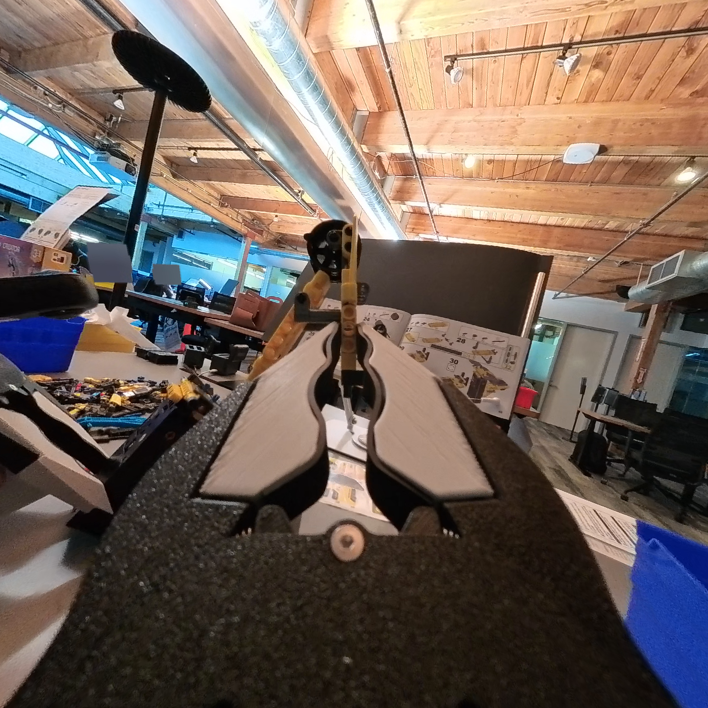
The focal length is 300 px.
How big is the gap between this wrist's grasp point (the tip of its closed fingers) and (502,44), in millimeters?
3534

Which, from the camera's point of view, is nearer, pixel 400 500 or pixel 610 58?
pixel 400 500

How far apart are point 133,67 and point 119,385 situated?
176.0 centimetres

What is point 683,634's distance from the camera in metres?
0.20

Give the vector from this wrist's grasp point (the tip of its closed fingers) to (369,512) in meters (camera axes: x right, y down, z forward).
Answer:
(0.018, 0.204, 0.203)

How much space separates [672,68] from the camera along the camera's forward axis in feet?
7.37

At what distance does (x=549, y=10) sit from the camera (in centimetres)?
178.3

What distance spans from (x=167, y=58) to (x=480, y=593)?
2031mm

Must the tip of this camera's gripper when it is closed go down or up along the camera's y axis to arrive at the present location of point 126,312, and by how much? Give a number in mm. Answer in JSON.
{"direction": "up", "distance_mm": 105}

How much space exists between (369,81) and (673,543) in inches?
159.66

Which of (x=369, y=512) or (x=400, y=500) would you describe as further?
(x=369, y=512)

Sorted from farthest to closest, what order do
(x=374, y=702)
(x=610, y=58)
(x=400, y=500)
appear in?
(x=610, y=58), (x=400, y=500), (x=374, y=702)

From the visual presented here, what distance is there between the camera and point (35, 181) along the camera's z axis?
4.83 metres

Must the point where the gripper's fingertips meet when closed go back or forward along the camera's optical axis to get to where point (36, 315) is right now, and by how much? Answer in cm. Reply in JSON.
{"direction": "forward", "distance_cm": 5.9}

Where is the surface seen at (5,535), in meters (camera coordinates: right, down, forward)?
(-0.249, 0.130, 0.212)

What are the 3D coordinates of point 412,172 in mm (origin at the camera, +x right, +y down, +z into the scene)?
(855, -2667, 4371)

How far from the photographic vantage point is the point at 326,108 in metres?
2.51

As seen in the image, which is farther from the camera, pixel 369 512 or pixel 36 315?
pixel 369 512

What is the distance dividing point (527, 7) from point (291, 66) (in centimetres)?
152.7

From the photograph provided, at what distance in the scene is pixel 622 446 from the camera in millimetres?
3490

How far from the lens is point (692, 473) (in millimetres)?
2876

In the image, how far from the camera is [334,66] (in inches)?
116.58

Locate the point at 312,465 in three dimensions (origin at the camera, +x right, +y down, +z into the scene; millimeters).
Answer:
(-10, 26, 69)

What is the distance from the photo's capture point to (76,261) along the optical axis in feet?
12.81

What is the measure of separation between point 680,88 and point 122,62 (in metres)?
3.87

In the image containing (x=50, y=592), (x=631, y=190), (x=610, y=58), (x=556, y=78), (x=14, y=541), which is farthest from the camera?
(x=631, y=190)

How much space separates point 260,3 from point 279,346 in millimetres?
2663
